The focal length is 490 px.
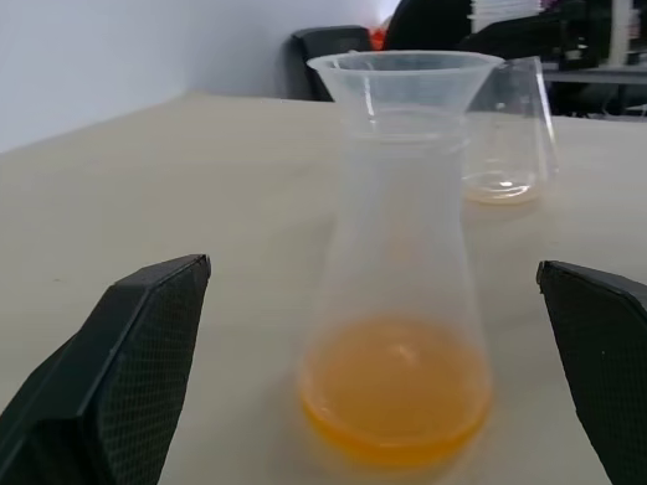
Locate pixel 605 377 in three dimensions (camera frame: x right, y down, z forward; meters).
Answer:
(0.045, 0.022, 0.076)

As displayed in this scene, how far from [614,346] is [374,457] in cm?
14.0

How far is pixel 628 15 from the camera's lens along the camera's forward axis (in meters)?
0.27

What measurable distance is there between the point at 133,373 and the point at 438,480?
155mm

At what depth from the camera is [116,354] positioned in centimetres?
6.3

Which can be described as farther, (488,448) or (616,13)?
(616,13)

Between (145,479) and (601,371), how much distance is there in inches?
2.83

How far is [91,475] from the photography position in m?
0.06

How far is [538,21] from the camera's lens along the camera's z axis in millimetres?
286

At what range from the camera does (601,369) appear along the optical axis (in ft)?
0.25

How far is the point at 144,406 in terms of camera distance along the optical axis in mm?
70

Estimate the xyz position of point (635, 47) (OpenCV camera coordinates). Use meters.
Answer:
(0.189, -0.119, 0.287)

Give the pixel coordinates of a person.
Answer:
(440, 0)

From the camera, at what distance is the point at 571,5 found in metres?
0.28

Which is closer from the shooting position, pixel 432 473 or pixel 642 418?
pixel 642 418

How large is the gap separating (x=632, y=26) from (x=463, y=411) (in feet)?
0.80

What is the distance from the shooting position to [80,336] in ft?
0.21

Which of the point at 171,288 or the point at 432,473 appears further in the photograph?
the point at 432,473
